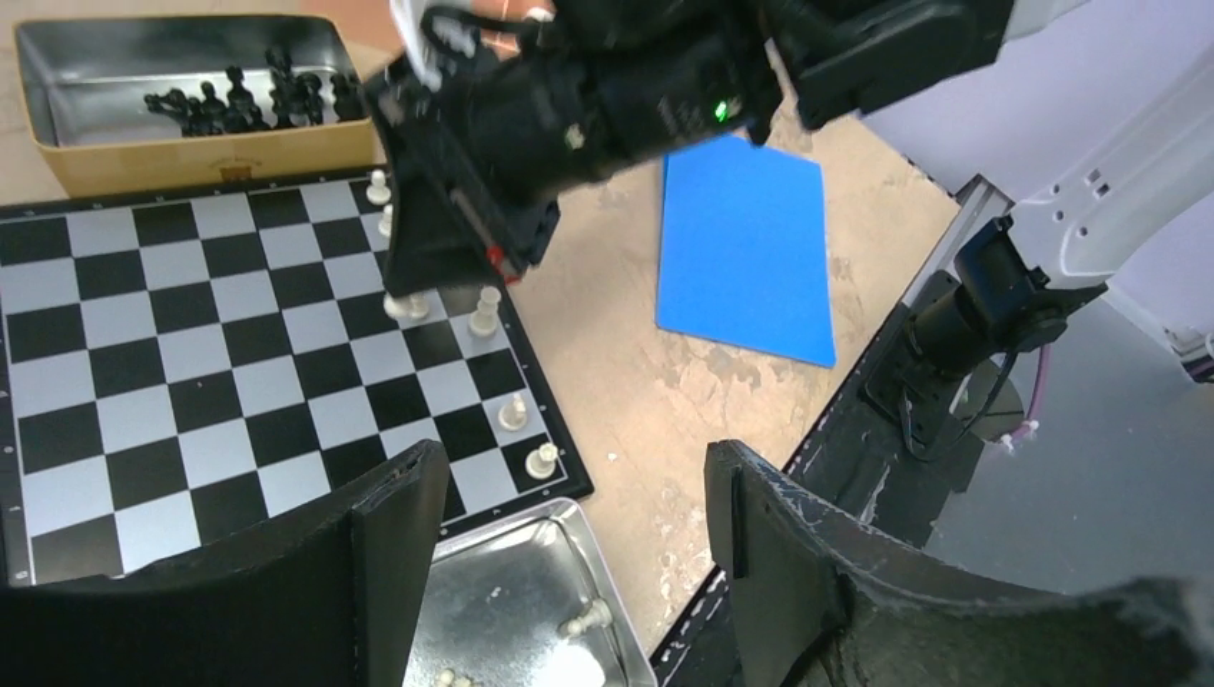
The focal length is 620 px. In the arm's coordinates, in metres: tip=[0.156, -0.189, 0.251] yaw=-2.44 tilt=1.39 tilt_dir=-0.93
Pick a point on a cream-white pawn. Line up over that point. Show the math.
Cream-white pawn: pixel (483, 322)
Spot straight below the gripper: (480, 608)
Gap right in the picture ≈ -0.019 m
Gap up in the picture ≈ 0.169 m
Picture right, in the arm's axes = (cos(yaw), sin(yaw)) = (cos(-2.44), sin(-2.44)) = (-0.764, -0.645)
Picture up, in the arm's axes = (-sin(yaw), cos(yaw)) = (0.645, -0.764)
Move = gap right × picture right + gap up × picture up = -0.019 × (-0.764, -0.645) + 0.169 × (0.645, -0.764) = (0.124, -0.117) m
Target = tip + move = (0.156, -0.189) + (0.124, -0.117) = (0.280, -0.306) m
Distance to move = √(0.124² + (-0.117)²) = 0.170 m
Lined up already (within 0.02 m)? 0.170 ≥ 0.02, so no
